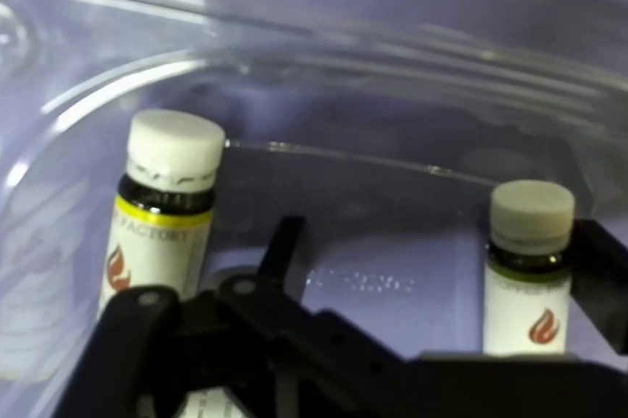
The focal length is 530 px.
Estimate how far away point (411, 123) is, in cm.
15.2
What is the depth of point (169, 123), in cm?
12.9
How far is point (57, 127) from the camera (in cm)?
13.8
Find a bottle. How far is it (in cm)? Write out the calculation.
Pixel: (528, 279)
Opposite edges: (486, 266), (569, 270)
Size in pixels = √((569 - 486)² + (270 - 266)²) = 83 px
True size ≈ 2.2 cm
Distance from the camera = focal length · true size / size in pixels = 530 · 2.2 / 83 = 14.0 cm
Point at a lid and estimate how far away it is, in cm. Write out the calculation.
Pixel: (175, 139)
Opposite edges: (128, 142), (219, 160)
Size in pixels = √((219 - 128)² + (160 - 142)²) = 93 px
True size ≈ 2.1 cm
Distance from the camera = focal length · true size / size in pixels = 530 · 2.1 / 93 = 12.0 cm
